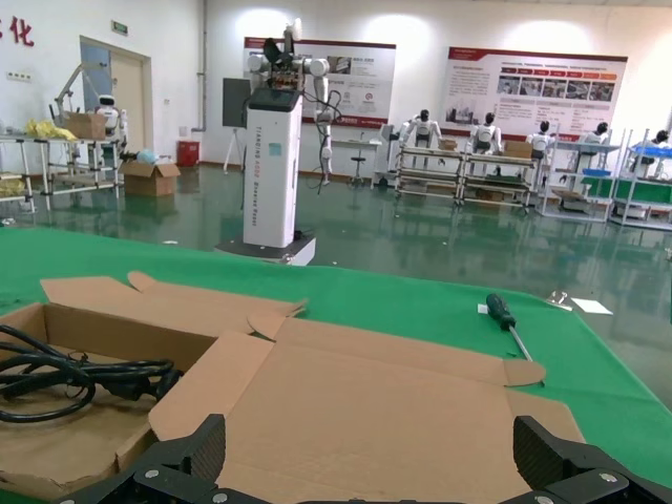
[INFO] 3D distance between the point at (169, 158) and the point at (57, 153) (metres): 1.47
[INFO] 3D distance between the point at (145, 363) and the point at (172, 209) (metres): 4.48
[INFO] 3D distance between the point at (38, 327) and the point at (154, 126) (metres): 6.59
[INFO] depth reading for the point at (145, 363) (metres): 0.40
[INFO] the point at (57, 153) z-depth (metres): 4.77
